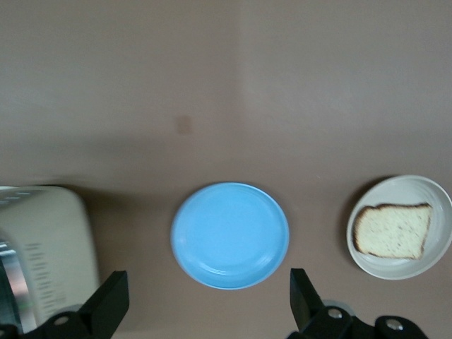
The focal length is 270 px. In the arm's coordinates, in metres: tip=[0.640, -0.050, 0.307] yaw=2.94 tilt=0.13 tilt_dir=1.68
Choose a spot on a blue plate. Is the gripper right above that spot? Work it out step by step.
Blue plate: at (229, 232)
Going straight down, the gripper lands at: (214, 170)
Gap right in the picture ≈ 0.023 m
Gap up in the picture ≈ -0.111 m
Picture right, in the arm's axes = (cos(yaw), sin(yaw)) = (cos(2.94), sin(2.94)) = (-0.980, 0.200)
Picture up, in the arm's axes = (-sin(yaw), cos(yaw)) = (-0.200, -0.980)
Move = gap right * picture right + gap up * picture up = 0.023 * (-0.980, 0.200) + (-0.111) * (-0.200, -0.980) = (0.000, 0.113) m
Target = tip + move = (0.640, -0.050) + (0.000, 0.113) = (0.640, 0.063) m
Length of the move = sqrt(0.000^2 + 0.113^2) = 0.113 m
Lined up (within 0.02 m)? 0.113 >= 0.02, so no
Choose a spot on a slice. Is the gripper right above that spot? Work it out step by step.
Slice: at (388, 231)
Going straight down, the gripper lands at: (214, 170)
Gap right in the picture ≈ 0.310 m
Gap up in the picture ≈ -0.116 m
Picture right, in the arm's axes = (cos(yaw), sin(yaw)) = (cos(2.94), sin(2.94)) = (-0.980, 0.200)
Picture up, in the arm's axes = (-sin(yaw), cos(yaw)) = (-0.200, -0.980)
Move = gap right * picture right + gap up * picture up = 0.310 * (-0.980, 0.200) + (-0.116) * (-0.200, -0.980) = (-0.281, 0.176) m
Target = tip + move = (0.640, -0.050) + (-0.281, 0.176) = (0.359, 0.126) m
Length of the move = sqrt((-0.281)^2 + 0.176^2) = 0.332 m
Lined up (within 0.02 m)? 0.332 >= 0.02, so no
